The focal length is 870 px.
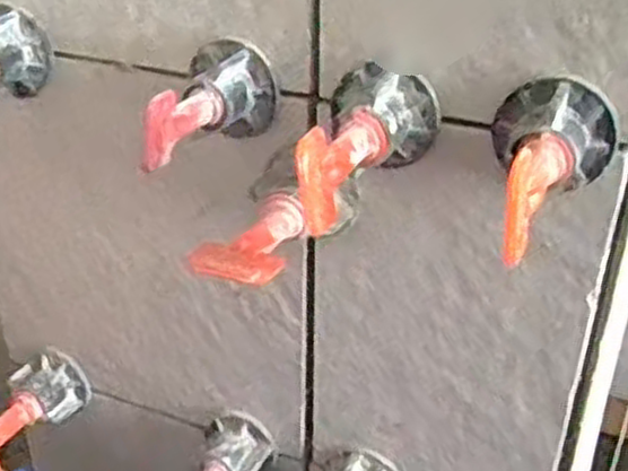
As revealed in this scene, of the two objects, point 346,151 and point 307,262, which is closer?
point 346,151

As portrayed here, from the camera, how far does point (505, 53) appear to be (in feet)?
0.777

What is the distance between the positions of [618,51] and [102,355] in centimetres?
23.9

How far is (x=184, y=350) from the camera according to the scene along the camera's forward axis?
1.122 ft

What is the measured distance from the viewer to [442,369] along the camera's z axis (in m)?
0.294

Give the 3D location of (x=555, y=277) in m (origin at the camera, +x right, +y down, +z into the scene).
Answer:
(0.072, 0.012, 0.261)

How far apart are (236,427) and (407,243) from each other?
117 mm

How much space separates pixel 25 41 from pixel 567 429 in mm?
225

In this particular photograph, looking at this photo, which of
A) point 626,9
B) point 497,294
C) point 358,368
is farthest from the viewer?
point 358,368

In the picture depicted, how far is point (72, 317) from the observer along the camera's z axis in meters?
0.363

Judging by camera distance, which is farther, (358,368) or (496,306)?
(358,368)

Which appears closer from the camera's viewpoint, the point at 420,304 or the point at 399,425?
the point at 420,304

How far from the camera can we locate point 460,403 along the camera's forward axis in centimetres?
29.8

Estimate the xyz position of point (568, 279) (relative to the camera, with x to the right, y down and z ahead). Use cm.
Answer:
(7.5, 1.3, 25.9)

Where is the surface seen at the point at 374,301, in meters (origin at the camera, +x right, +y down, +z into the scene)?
(0.020, 0.022, 0.292)

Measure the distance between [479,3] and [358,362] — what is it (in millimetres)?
133

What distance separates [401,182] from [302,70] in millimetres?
45

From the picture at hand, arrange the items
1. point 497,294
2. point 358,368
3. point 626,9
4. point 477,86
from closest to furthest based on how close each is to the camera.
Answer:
point 626,9 → point 477,86 → point 497,294 → point 358,368

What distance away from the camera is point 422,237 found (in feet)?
0.897

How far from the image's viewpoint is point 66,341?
372mm

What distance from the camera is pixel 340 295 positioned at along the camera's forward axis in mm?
297

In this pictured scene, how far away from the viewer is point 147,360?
13.96 inches

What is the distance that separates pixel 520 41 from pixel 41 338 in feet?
0.805
